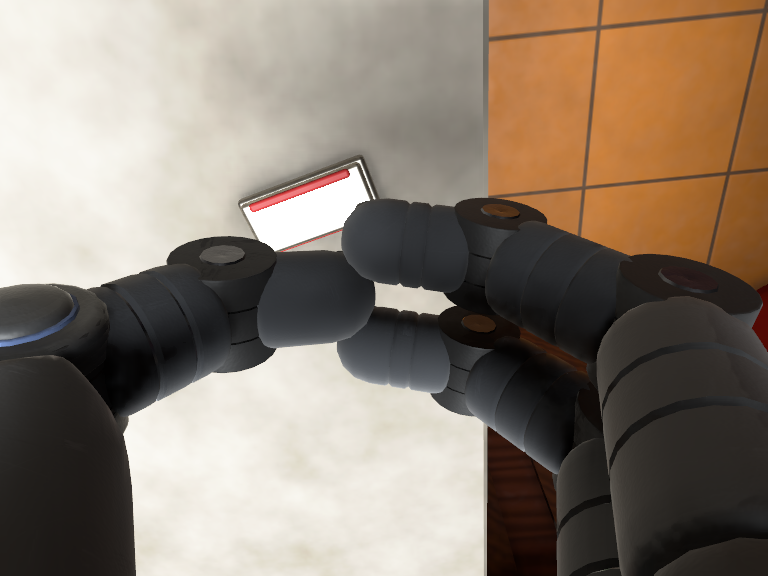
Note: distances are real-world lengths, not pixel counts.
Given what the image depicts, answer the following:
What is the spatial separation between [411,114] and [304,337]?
0.438 ft

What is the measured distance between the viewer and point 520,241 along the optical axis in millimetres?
109

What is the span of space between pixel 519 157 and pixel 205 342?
1107 mm

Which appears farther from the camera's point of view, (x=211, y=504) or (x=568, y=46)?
(x=568, y=46)

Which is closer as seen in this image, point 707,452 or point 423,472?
point 707,452

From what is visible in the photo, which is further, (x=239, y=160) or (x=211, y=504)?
(x=211, y=504)

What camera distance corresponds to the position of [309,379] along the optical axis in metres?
0.287

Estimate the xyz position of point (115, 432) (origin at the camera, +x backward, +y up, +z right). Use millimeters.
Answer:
(-79, -22, -41)

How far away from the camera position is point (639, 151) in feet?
3.698

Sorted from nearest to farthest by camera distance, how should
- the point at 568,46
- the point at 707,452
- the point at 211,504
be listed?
the point at 707,452
the point at 211,504
the point at 568,46

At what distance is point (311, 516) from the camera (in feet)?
1.114

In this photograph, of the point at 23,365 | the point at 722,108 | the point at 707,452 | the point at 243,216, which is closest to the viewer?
the point at 707,452

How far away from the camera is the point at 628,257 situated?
0.327ft

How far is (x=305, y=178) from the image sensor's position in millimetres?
228

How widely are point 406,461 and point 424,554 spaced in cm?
9.1

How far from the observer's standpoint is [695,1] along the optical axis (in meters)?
0.993

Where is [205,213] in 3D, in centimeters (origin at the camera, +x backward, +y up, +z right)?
(-23.9, 3.4, -8.1)

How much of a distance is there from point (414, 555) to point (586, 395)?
0.300m

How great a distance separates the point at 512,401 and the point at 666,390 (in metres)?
0.052

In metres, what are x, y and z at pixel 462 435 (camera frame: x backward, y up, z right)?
(-0.311, -0.087, 0.046)

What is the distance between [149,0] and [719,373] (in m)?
0.221

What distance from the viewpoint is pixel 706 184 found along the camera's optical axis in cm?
116.8

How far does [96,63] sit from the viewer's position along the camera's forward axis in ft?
0.683
